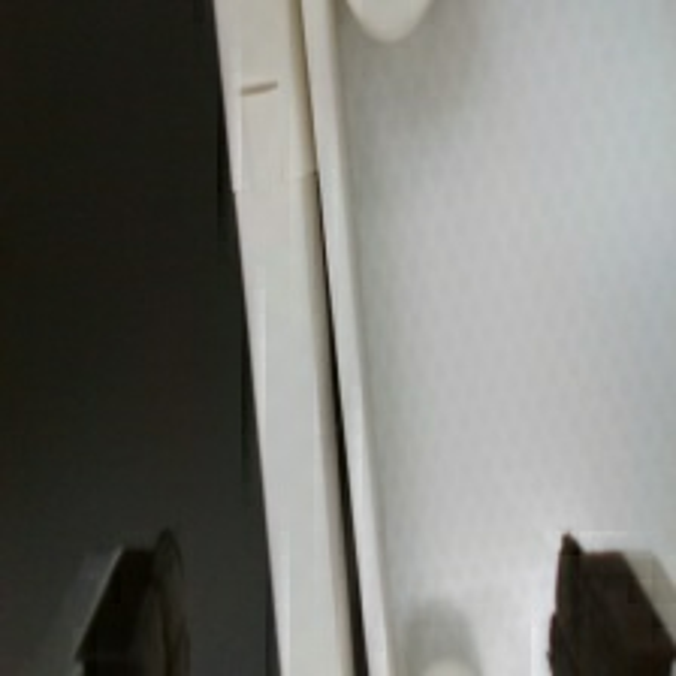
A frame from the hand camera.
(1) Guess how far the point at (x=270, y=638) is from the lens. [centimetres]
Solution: About 18.3 centimetres.
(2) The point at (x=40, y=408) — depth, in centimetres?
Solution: About 18.2 centimetres.
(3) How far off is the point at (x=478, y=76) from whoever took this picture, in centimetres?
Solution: About 14.8 centimetres.
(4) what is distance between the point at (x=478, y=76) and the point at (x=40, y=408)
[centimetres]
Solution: About 17.2 centimetres.
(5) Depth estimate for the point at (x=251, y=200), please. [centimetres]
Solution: About 13.5 centimetres.
